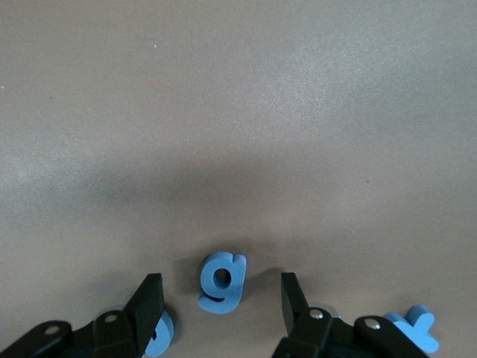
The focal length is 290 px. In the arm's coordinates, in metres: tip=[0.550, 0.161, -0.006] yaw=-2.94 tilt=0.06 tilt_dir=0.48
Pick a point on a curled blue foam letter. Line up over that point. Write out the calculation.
Curled blue foam letter: pixel (220, 294)
Where the gripper would land: (221, 285)
Gap right in the image: about 0.001 m
Gap up in the image: about 0.000 m
Image right, in the arm's axes = (cos(yaw), sin(yaw)) = (cos(-2.94), sin(-2.94)) = (-0.980, -0.200)
Image up, in the arm's axes = (-sin(yaw), cos(yaw)) = (0.200, -0.980)
Move = gap right * image right + gap up * image up = 0.001 * (-0.980, -0.200) + 0.000 * (0.200, -0.980) = (-0.001, 0.000) m
New position = tip + move = (0.550, 0.161) + (-0.001, 0.000) = (0.549, 0.161) m
Length of the move = sqrt((-0.001)^2 + 0.000^2) = 0.001 m
Lined up before the move (within 0.02 m)? 0.001 < 0.02, so yes
